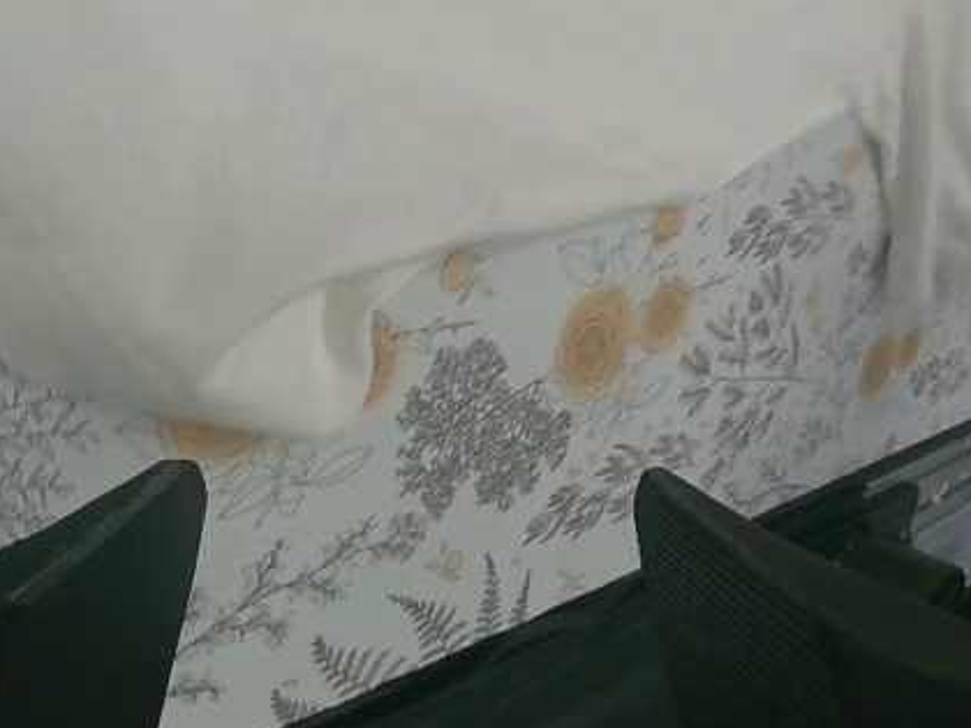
From the fingertips, the distance to the white cloth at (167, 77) comes to 10.7 centimetres.
